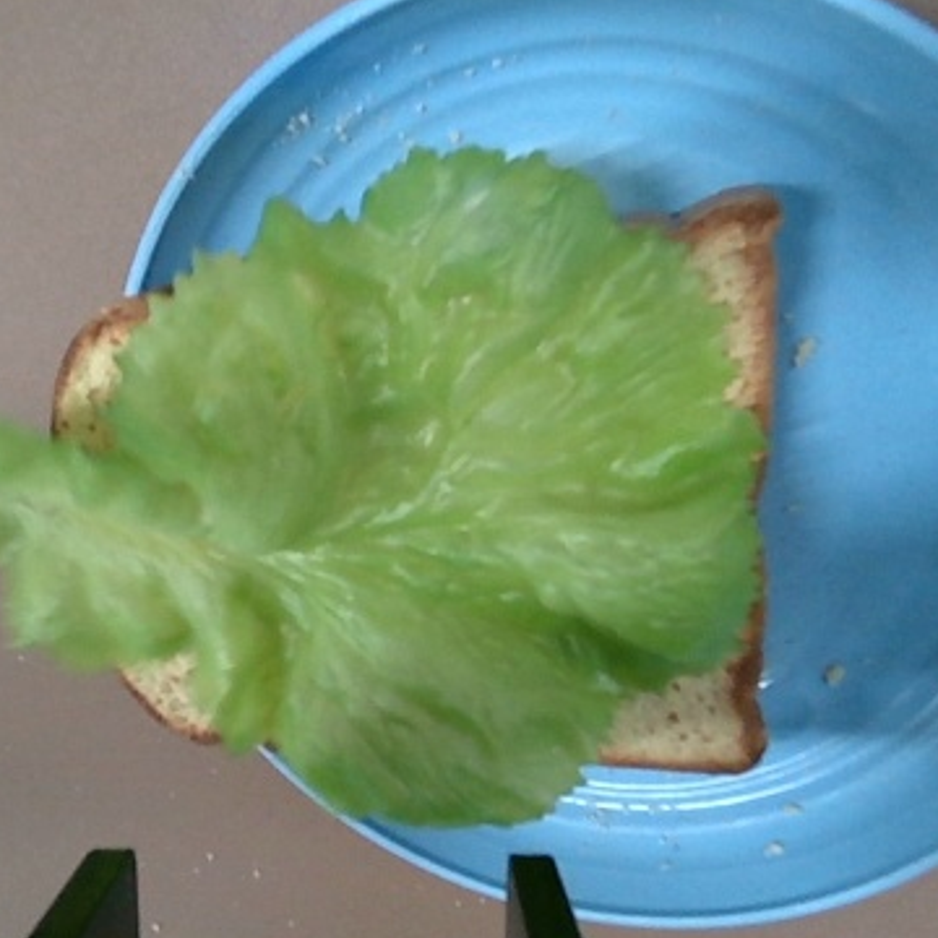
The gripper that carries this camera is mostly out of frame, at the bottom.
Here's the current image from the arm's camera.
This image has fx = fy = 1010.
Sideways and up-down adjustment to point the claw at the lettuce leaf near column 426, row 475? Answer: 1.7 centimetres right and 6.9 centimetres up
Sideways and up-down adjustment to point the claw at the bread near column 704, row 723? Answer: 7.4 centimetres right and 1.7 centimetres up
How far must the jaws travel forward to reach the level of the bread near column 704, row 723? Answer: Around 4.3 centimetres
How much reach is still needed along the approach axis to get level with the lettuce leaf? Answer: Around 2.4 centimetres
